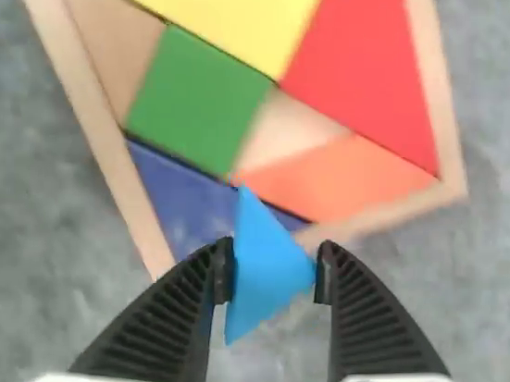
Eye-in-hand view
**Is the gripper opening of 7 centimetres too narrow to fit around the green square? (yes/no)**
No.

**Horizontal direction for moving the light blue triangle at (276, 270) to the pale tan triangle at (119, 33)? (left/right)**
Left.

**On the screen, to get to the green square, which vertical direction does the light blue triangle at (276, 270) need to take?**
Up.

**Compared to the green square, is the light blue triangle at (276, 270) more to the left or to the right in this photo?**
Right.

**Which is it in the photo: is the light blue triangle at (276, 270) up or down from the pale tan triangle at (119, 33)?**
Down.

